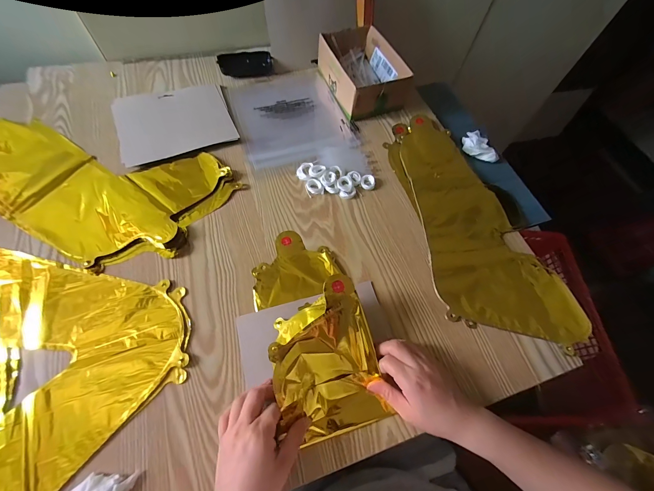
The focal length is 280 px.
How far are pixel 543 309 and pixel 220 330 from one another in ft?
1.513

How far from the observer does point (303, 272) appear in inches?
16.41

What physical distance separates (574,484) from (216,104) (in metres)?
0.747

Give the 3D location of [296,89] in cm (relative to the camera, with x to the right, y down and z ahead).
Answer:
(-6.6, -33.7, 61.8)

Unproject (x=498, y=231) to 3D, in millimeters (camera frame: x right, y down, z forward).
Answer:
(285, -23, 474)

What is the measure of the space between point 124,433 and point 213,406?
0.098 meters

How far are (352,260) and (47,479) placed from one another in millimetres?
414

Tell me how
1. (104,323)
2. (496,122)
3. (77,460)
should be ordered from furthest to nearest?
(496,122), (104,323), (77,460)

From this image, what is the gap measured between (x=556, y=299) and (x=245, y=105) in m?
0.639

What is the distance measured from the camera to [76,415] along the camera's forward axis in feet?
1.046

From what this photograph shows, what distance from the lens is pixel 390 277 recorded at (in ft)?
1.388

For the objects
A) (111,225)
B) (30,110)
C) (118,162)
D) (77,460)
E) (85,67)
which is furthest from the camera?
(85,67)

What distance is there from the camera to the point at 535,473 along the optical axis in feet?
0.955

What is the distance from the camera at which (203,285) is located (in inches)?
15.84

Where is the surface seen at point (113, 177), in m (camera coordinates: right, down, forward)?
(-0.356, -0.114, 0.475)

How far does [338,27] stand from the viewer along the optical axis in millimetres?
620

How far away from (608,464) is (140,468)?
2.627 feet

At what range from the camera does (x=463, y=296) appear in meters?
0.416

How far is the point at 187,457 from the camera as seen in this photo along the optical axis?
12.26 inches

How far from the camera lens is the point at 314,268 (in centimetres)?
42.0

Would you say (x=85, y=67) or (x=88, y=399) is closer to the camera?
(x=88, y=399)

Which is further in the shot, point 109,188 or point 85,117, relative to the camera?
point 85,117

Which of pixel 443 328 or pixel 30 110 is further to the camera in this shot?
pixel 30 110
